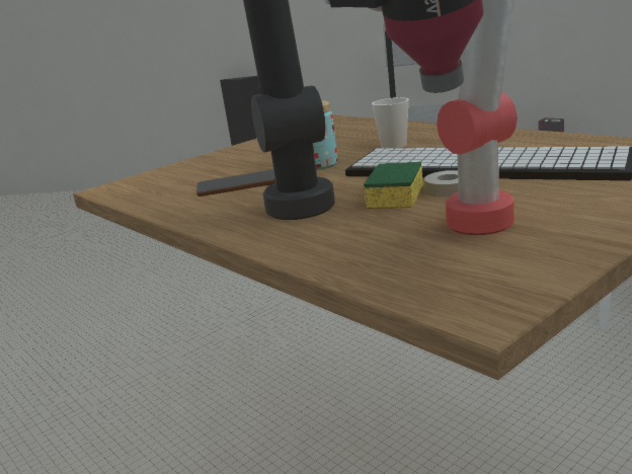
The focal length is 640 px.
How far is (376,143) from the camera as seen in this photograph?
128.5 centimetres

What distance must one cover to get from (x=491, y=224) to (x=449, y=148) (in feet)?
0.342

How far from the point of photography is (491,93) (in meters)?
0.722

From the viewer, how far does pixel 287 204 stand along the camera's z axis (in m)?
0.905

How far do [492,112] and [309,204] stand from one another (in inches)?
11.33

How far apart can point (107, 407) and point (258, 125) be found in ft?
4.119

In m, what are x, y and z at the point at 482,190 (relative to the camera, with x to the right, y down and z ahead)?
(0.200, -0.055, 0.770)

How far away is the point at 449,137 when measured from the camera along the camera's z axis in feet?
2.498

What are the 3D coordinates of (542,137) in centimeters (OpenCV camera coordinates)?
(41.0, -18.1, 116.4)

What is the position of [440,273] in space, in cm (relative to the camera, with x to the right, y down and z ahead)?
(13.4, 4.0, 69.0)

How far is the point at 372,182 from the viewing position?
0.906 metres

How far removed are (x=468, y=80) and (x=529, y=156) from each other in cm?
32.6

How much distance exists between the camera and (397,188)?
894 millimetres

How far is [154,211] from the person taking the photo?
1044mm

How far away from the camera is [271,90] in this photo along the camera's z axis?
0.878m

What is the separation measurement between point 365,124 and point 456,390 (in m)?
0.757

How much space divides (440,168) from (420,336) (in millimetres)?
466

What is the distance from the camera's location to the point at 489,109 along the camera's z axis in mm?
732
